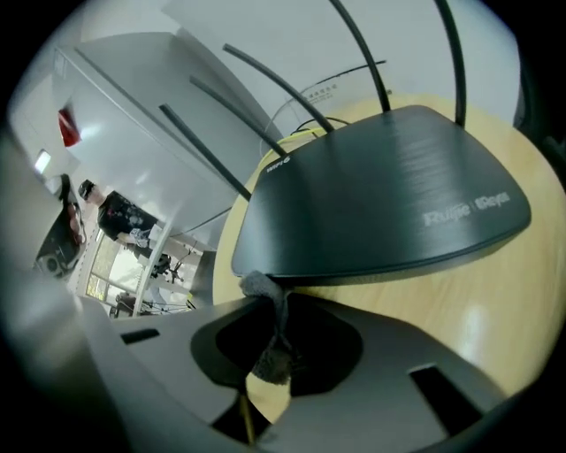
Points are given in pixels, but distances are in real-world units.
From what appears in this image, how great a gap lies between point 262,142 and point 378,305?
0.675 metres

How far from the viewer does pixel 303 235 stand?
9.8cm

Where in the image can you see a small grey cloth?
(272, 355)

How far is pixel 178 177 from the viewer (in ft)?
0.996

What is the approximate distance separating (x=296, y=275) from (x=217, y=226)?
523mm

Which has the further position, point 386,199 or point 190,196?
point 190,196

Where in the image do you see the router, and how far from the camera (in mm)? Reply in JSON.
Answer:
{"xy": [380, 195], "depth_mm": 77}

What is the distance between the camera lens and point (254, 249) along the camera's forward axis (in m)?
0.122

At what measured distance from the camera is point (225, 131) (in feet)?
1.278

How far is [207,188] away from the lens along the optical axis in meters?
0.341

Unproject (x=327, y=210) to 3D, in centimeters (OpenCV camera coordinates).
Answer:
(3.4, -1.2, 9.7)

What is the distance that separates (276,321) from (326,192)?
0.114 metres

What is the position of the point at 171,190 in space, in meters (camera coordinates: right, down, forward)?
(-0.364, -0.114, 0.353)

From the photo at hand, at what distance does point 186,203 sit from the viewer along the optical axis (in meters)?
0.411

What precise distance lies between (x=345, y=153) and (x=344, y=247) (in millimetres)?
94

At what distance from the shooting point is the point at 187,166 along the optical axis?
10.75 inches

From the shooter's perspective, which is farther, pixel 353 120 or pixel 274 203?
pixel 353 120

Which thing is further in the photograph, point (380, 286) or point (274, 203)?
point (274, 203)

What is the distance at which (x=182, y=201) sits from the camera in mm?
396
